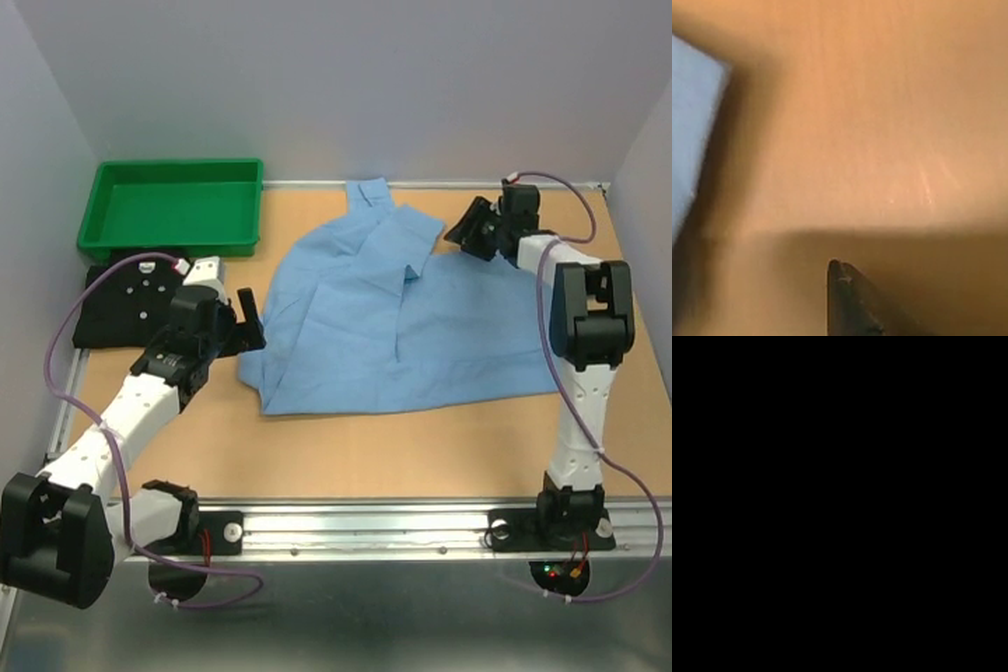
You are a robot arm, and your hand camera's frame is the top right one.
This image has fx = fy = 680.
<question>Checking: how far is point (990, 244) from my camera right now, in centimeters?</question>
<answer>14.4</answer>
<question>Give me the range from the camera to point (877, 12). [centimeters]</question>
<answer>15.4</answer>
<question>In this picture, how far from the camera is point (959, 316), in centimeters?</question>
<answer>14.7</answer>
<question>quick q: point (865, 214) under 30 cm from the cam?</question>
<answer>yes</answer>
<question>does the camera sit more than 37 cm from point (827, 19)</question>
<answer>no</answer>
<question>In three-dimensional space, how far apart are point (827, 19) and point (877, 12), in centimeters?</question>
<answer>1.3</answer>
